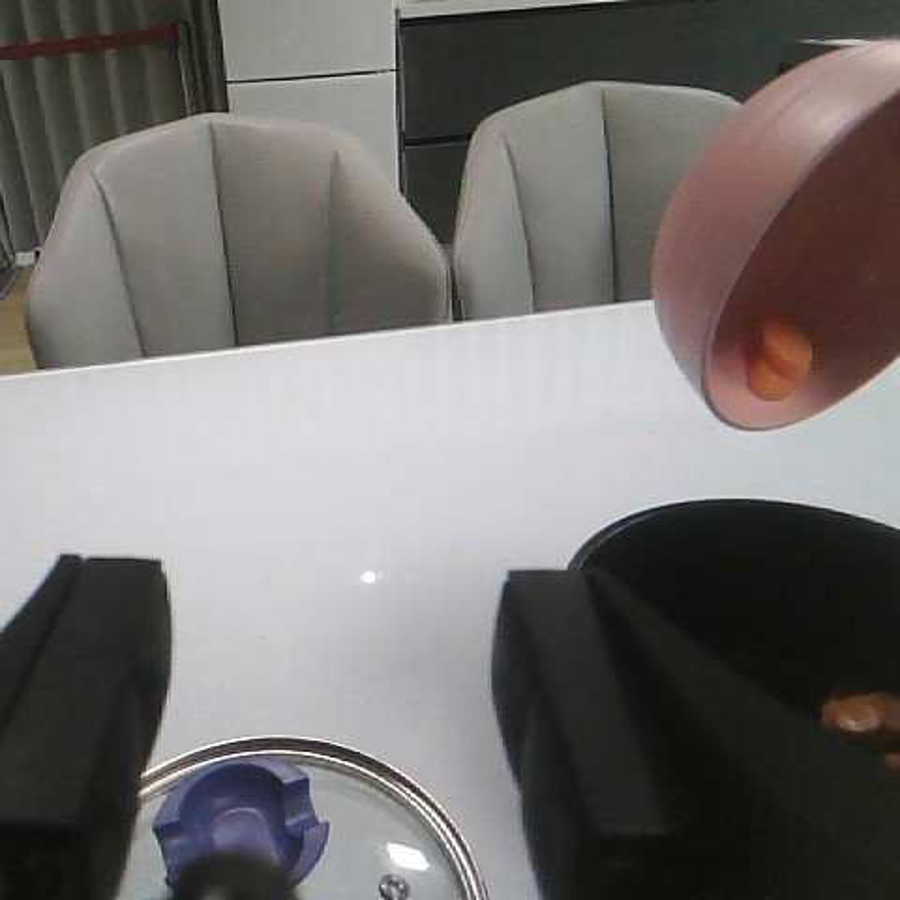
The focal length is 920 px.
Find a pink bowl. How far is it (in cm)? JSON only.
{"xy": [749, 244], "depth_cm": 26.6}
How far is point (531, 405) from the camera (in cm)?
72.3
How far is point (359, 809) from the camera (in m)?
0.387
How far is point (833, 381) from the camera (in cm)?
34.8
